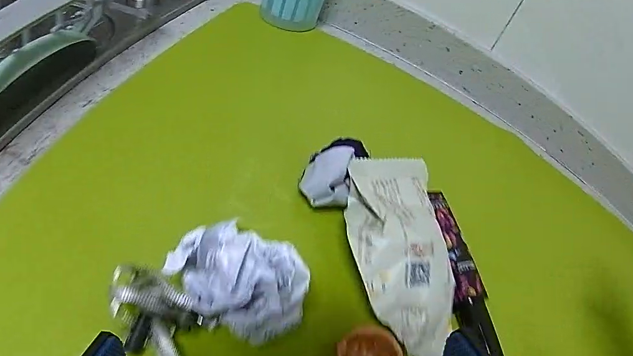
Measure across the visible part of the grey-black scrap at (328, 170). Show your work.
Real size ≈ 2.6 cm
Edges: (309, 161), (348, 180)
Size in the image = √((348 - 309)² + (180 - 161)²) = 43 px
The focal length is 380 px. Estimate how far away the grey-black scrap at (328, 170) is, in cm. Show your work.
Distance = focal length × real size / size in the image = 380 × 2.6 / 43 = 23.0 cm
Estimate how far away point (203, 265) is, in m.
0.164
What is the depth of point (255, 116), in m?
0.277
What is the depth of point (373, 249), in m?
0.197
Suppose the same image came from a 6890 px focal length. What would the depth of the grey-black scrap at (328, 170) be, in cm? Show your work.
Distance = focal length × real size / size in the image = 6890 × 2.6 / 43 = 416.6 cm
